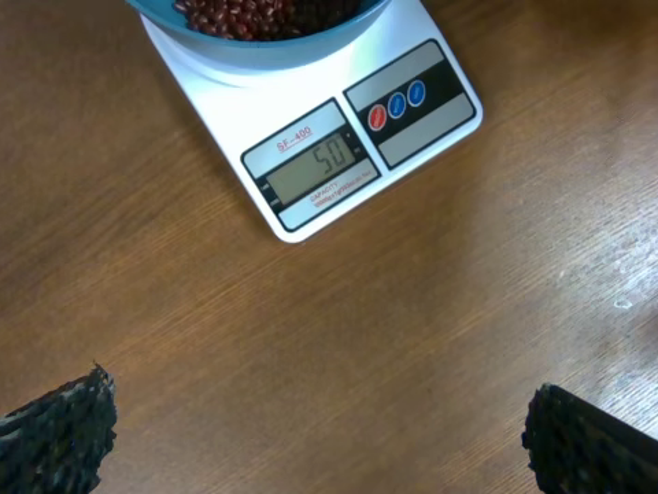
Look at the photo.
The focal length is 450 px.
Forward distance along the gripper's pointing direction, fingertips to the scale seen at (329, 125)? Reply in plain English.
It's 203 millimeters.
how far is the scale seen at (329, 125) off the gripper centerline, left or right? Reply in plain English.
About 1 millimeter to the right, I think.
Up or down relative to the camera picture to get the arm pointing at the scale seen at (329, 125)? Reply in plain English.
Up, in its own frame.
